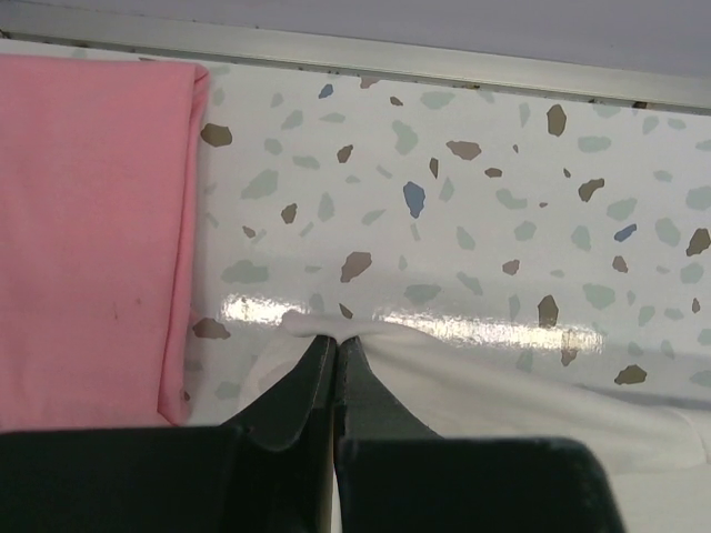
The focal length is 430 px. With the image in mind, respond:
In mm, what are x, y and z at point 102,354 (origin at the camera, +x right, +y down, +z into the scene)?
(-129, 42, 213)

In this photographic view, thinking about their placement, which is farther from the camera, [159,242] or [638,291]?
[638,291]

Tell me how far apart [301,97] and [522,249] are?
6.36 inches

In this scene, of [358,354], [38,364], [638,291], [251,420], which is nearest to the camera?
[251,420]

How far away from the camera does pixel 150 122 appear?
0.770 ft

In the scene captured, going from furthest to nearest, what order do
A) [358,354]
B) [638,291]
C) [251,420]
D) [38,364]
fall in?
[638,291], [38,364], [358,354], [251,420]

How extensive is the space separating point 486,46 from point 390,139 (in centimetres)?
9.1

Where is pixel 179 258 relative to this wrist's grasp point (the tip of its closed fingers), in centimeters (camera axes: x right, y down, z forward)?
(-8.9, -3.1, 8.0)

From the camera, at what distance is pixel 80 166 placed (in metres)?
0.229

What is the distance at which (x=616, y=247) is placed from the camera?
0.850 ft

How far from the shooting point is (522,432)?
0.241 m

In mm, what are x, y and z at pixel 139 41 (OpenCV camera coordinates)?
(-139, -143, 267)

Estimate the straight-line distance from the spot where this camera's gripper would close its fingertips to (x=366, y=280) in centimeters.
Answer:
10.5

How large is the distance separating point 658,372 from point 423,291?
146 mm

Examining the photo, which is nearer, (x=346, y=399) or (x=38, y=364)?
(x=346, y=399)

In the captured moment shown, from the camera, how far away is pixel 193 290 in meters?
0.247

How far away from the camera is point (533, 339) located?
0.824 feet

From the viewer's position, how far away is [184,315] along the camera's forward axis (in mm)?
225

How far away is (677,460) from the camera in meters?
0.241

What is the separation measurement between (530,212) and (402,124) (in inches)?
3.68

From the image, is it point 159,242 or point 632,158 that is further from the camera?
point 632,158

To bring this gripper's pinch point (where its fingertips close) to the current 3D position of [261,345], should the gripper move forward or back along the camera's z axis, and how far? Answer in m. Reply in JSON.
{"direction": "forward", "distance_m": 0.097}

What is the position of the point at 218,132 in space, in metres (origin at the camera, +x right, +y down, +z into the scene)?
(-0.086, -0.082, 0.258)

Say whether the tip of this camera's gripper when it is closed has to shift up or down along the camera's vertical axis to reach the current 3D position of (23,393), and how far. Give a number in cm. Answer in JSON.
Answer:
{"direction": "down", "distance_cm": 3.6}

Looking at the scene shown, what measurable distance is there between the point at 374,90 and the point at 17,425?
0.262 meters

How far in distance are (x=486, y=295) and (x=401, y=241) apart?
0.059 m

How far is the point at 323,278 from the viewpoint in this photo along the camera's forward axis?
9.86 inches
